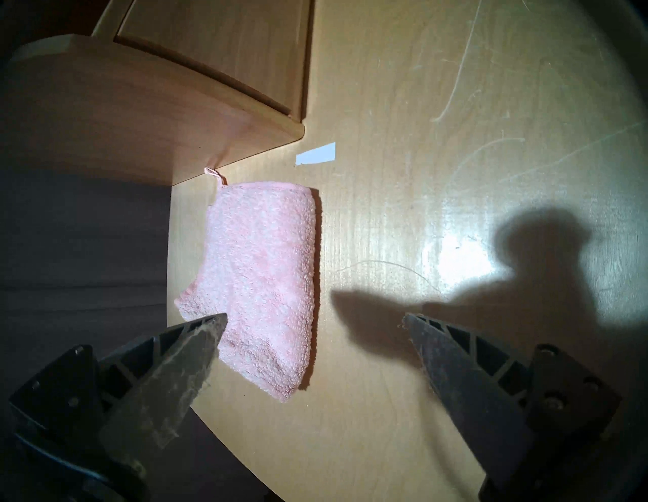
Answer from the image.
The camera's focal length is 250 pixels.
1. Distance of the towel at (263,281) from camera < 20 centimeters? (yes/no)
No.
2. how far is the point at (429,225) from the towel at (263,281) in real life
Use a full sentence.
The 3D distance between the towel at (263,281) and the point at (429,225) comes to 16.6 centimeters.
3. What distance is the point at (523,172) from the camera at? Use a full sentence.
The distance from the camera to the point at (523,172) is 11.7 centimeters.
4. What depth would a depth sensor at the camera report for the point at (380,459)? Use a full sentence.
As far as I can tell, the point at (380,459) is 17.0 centimeters from the camera.
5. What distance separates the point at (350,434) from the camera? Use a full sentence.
From the lens, the point at (350,434) is about 18.9 centimeters away.
